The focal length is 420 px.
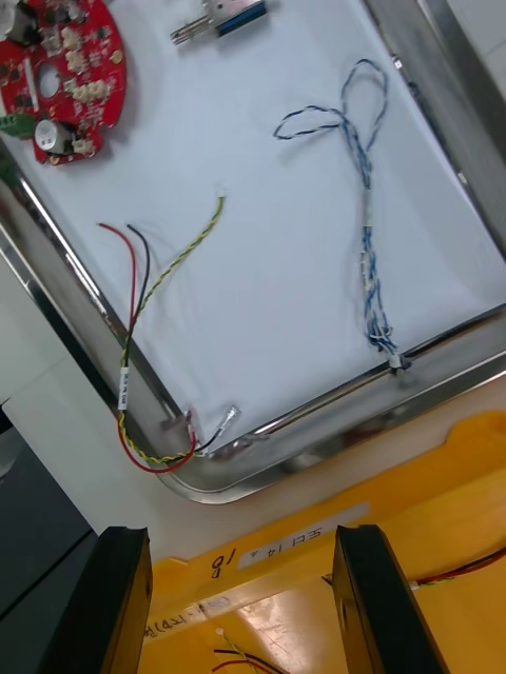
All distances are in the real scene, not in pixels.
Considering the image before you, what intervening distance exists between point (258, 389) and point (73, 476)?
0.543 ft

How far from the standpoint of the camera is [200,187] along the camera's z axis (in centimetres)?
24.1

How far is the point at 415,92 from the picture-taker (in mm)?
209

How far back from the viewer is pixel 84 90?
0.224 m

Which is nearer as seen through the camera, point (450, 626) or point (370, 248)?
point (370, 248)

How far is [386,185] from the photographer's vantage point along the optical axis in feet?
0.733

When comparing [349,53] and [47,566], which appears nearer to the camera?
[349,53]

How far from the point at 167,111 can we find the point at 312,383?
7.11 inches

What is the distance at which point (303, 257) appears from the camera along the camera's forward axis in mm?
240

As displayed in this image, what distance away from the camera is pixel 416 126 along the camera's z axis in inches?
8.43

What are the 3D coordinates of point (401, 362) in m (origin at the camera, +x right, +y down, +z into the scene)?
(0.091, 0.015, 0.240)

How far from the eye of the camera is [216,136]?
0.233m

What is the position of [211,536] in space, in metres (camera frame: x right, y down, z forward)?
(-0.024, 0.146, 0.303)

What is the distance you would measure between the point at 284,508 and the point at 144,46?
29.7cm

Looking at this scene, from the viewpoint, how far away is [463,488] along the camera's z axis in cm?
19.1

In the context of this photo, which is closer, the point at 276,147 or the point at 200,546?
the point at 276,147

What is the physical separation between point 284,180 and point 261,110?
39mm
